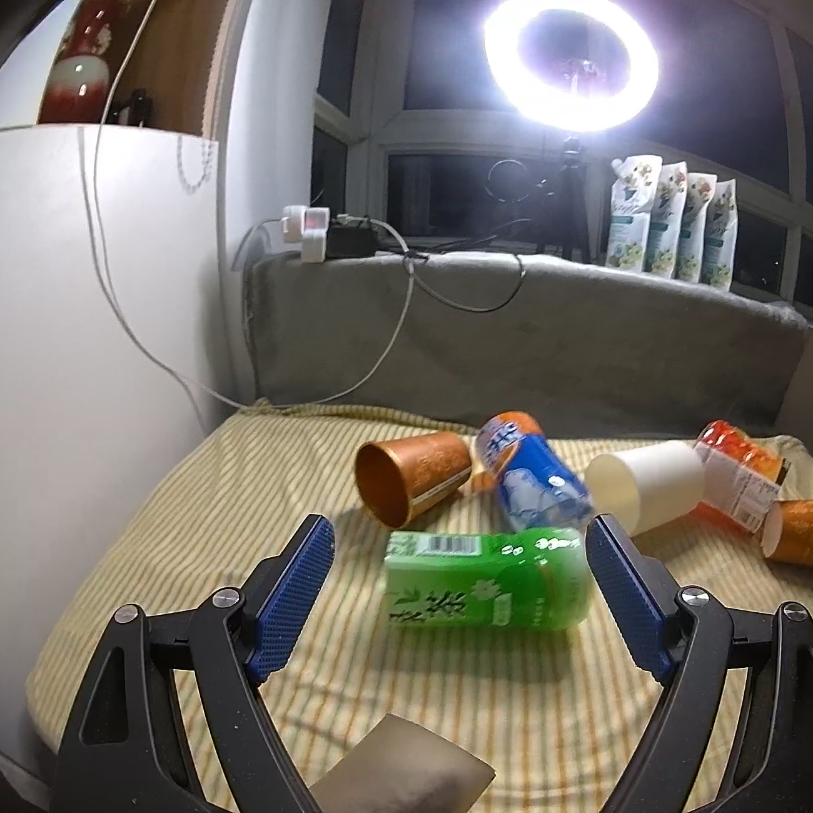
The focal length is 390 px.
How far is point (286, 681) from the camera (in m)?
0.164
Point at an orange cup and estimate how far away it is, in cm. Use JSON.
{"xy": [409, 479], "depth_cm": 27.1}
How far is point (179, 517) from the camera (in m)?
0.273
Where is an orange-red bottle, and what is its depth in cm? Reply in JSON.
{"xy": [740, 473], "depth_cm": 26.5}
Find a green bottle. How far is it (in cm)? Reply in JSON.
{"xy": [487, 579], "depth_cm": 19.3}
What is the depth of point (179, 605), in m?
0.194
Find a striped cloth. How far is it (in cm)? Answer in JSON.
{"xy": [156, 563], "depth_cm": 22.1}
